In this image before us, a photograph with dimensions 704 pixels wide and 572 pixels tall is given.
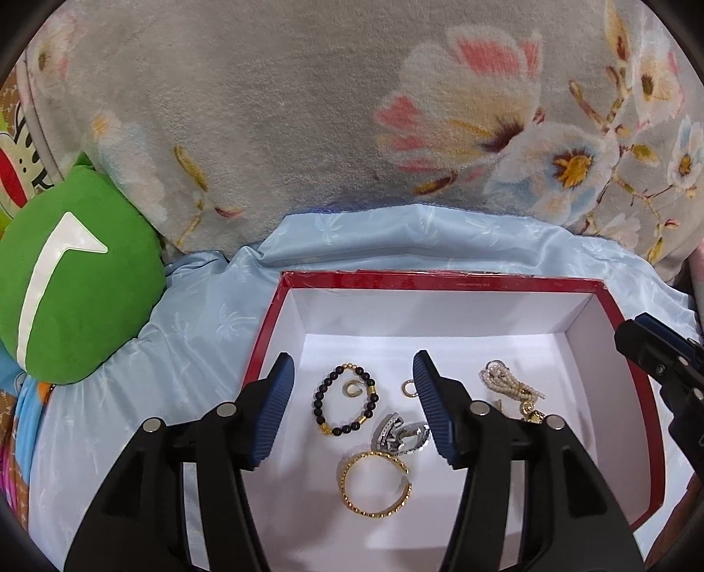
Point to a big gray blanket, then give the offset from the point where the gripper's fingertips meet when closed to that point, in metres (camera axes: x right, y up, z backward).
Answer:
(286, 110), offset (-0.063, 0.206, -0.089)

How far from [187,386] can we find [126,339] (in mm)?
152

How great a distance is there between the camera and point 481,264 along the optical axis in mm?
296

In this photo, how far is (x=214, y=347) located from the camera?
0.26 meters

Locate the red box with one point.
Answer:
(637, 387)

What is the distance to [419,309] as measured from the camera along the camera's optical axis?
239mm

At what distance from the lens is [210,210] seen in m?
0.31

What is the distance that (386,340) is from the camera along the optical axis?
271 millimetres

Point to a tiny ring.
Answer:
(408, 389)

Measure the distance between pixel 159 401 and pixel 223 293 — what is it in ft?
0.49

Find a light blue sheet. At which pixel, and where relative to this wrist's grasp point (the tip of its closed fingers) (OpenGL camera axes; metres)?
[211, 317], offset (-0.158, -0.001, -0.144)

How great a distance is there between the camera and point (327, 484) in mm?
175

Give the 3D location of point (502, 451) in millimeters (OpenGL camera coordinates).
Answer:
(41, -45, -55)

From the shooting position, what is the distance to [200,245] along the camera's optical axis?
36.0 centimetres

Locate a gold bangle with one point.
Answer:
[376, 484]

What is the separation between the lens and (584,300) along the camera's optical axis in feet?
0.69

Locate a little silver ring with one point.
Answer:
(354, 389)

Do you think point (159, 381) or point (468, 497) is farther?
point (159, 381)

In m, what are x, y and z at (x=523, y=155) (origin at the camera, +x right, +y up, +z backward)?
(0.200, 0.151, -0.243)

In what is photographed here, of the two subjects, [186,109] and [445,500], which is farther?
[186,109]

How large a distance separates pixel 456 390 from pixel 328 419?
0.537ft

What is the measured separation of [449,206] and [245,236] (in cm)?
27.3

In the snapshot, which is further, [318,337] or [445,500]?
[318,337]
